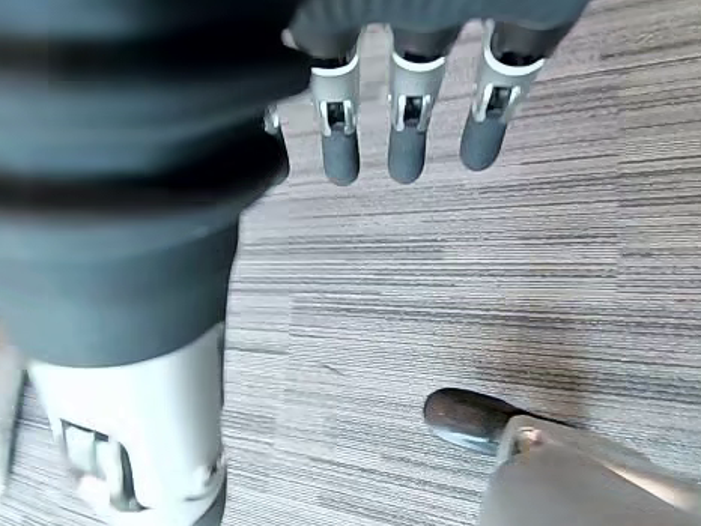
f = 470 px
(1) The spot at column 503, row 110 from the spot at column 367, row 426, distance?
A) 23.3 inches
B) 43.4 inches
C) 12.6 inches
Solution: A) 23.3 inches
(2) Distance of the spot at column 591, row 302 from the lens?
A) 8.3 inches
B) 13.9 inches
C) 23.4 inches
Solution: C) 23.4 inches
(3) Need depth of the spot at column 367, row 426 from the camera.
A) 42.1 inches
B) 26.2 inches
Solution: B) 26.2 inches
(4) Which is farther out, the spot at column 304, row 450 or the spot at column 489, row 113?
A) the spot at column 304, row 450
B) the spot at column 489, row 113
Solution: A) the spot at column 304, row 450
